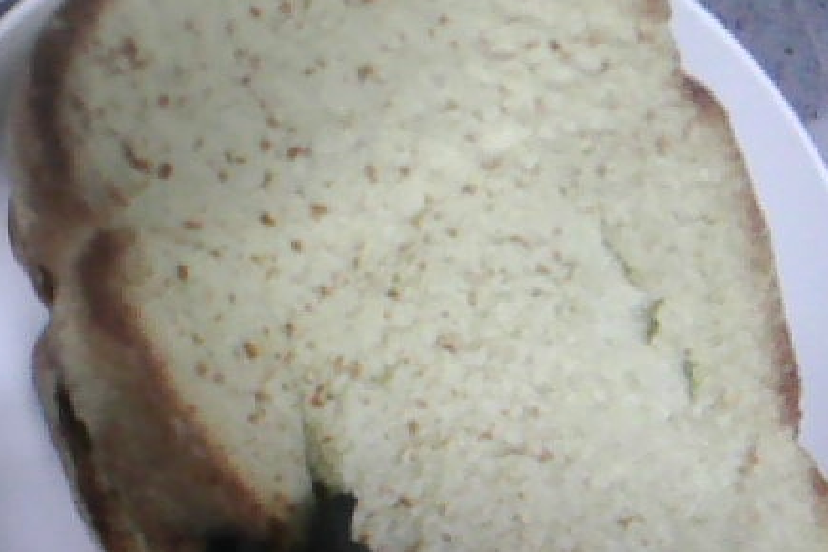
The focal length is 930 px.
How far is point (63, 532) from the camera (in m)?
0.149
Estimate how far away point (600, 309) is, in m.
0.136
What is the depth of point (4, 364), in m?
0.145
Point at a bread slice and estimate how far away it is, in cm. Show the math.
Location: (417, 248)
Endpoints: (77, 480), (771, 262)
Apparent size = √((771 - 77)² + (480 - 262)²) = 727 px
Physical size ≈ 10.9 cm
Depth = focal length · physical size / apparent size = 930 · 10.9 / 727 = 13.9 cm
